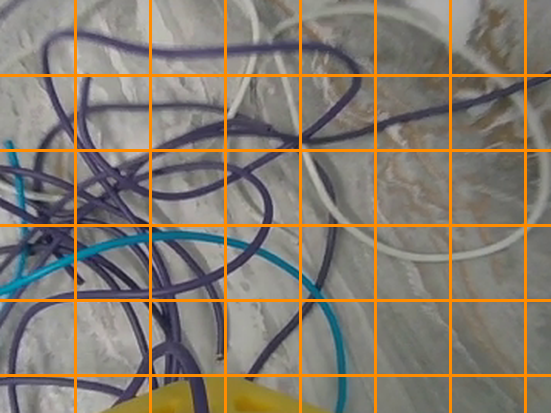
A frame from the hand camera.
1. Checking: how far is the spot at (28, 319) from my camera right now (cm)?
14.2 cm.
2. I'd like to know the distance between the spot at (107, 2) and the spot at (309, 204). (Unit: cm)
8.0 cm.
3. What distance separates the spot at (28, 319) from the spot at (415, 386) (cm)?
9.3 cm.
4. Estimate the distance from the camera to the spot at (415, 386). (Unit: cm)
14.5 cm.
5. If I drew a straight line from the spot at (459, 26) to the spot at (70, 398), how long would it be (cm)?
13.7 cm.
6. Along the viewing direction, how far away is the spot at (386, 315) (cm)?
14.8 cm.
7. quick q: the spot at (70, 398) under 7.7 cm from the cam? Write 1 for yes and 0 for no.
0
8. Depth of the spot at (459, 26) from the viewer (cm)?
16.2 cm.
